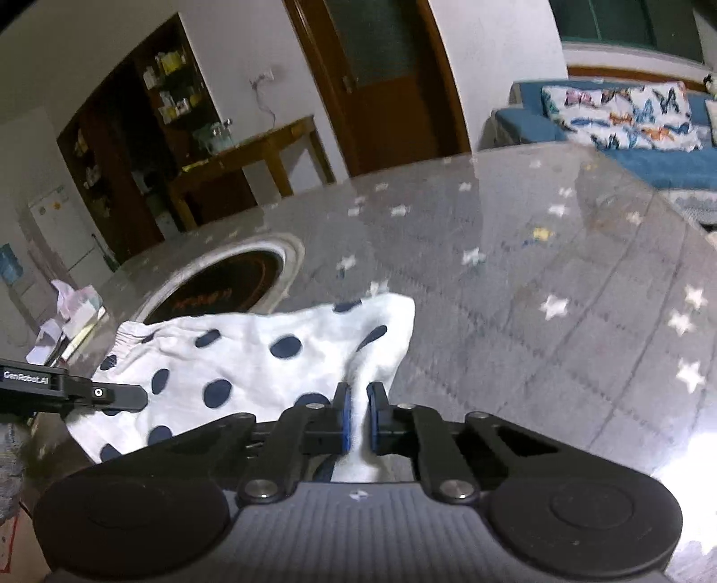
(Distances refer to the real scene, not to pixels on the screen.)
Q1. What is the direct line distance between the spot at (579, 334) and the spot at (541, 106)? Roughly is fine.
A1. 2.1 meters

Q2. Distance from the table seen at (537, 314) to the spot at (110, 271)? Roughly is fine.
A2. 3.9 meters

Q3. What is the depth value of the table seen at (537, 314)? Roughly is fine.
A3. 0.2 meters

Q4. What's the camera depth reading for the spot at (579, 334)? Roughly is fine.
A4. 0.2 meters

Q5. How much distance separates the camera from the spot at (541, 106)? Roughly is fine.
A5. 1.5 meters

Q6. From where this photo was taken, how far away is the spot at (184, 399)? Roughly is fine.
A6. 0.2 meters

